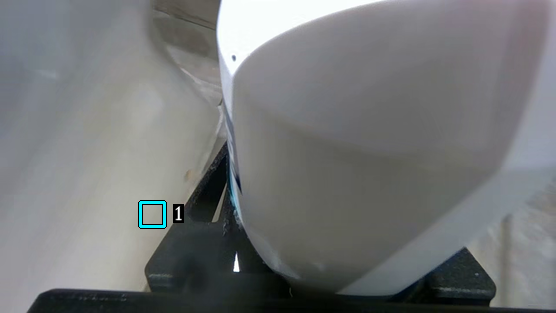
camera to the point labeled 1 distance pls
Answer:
I'd estimate 12.5 inches.
